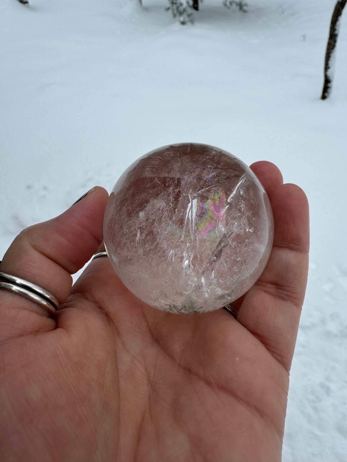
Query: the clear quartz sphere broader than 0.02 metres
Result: Yes
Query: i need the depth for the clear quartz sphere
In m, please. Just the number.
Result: 0.160
